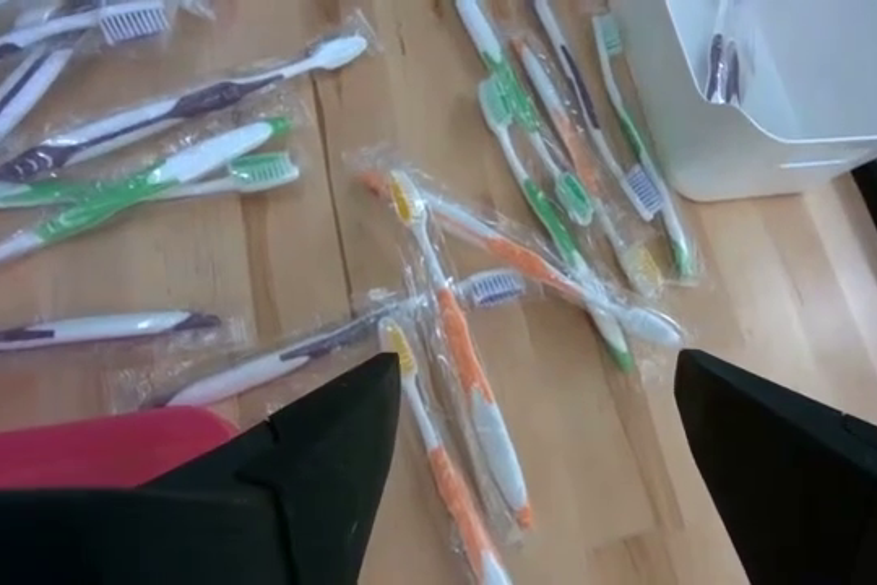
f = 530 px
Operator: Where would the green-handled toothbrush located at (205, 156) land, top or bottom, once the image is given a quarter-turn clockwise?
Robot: Top
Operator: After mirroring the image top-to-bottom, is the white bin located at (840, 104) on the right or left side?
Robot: Right
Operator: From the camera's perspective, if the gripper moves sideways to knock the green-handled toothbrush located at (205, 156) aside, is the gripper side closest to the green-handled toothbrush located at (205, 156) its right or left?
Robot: Left
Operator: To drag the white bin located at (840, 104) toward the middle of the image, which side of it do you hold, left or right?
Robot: Left
